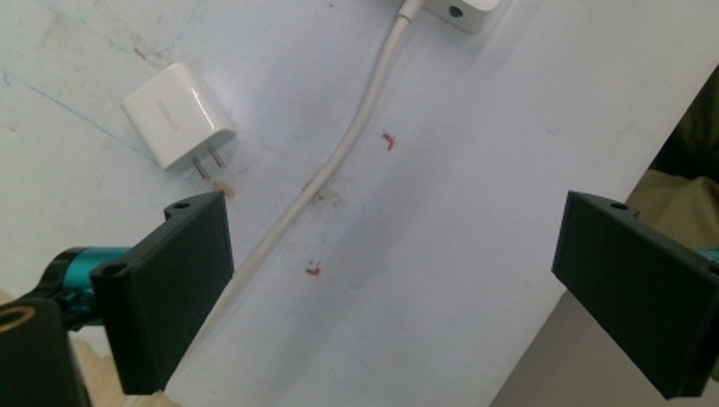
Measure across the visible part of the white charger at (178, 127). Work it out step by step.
True span ≈ 4.6 cm
Edges: (149, 147), (216, 103)
Apparent span = √((216 - 149)² + (147 - 103)²) = 80 px
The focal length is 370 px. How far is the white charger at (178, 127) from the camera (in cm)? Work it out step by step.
Depth = focal length · true span / apparent span = 370 · 4.6 / 80 = 21.3 cm
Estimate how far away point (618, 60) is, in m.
0.223
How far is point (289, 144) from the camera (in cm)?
23.8
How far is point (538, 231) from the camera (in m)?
0.231
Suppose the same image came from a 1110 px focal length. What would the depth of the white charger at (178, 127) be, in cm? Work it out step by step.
Depth = focal length · true span / apparent span = 1110 · 4.6 / 80 = 63.8 cm
